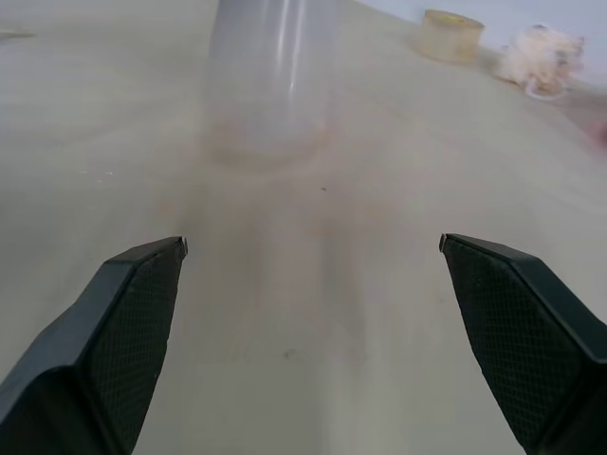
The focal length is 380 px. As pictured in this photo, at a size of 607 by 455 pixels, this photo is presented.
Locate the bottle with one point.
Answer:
[273,76]

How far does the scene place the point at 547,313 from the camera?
64 millimetres

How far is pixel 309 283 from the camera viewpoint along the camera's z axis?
19.3 cm

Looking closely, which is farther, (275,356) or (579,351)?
(275,356)

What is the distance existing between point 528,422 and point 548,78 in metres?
0.562

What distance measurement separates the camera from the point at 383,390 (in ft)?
0.505

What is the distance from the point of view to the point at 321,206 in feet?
0.807

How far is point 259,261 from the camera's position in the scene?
0.202m

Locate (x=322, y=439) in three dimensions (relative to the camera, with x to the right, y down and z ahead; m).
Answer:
(0.008, 0.079, 0.138)

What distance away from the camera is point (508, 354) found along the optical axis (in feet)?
0.237

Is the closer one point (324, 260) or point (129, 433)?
point (129, 433)

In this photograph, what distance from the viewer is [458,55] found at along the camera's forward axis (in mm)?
570

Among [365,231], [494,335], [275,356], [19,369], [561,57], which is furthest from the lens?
[561,57]

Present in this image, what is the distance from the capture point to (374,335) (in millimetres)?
174

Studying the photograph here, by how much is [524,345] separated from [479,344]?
0.052 ft

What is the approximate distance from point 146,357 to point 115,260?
0.068 ft

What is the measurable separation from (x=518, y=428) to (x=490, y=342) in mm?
16

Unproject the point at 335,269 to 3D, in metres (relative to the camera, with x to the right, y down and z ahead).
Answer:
(0.019, 0.023, 0.203)
